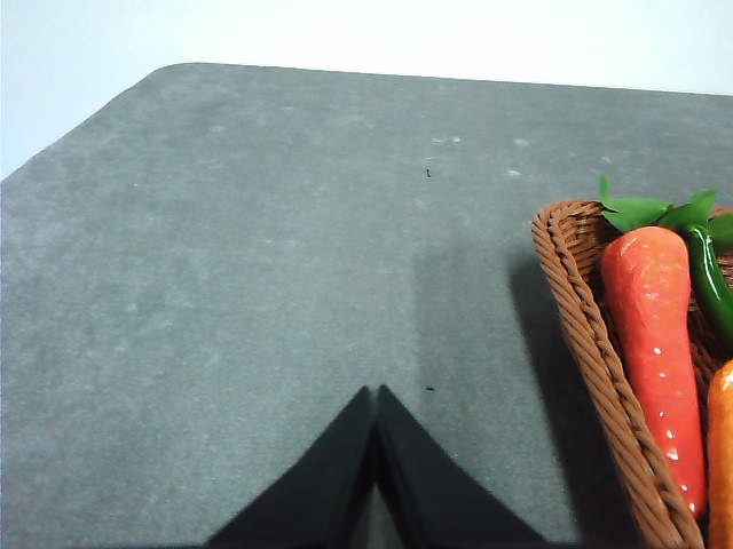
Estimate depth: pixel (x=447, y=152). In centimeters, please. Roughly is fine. 51 centimeters.
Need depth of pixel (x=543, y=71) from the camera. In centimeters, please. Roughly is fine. 70 centimeters.
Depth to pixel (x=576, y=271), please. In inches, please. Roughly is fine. 10 inches.
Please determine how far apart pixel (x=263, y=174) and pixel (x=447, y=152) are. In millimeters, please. 180 millimeters.
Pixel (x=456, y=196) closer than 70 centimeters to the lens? Yes.
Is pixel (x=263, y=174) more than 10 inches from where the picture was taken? Yes.
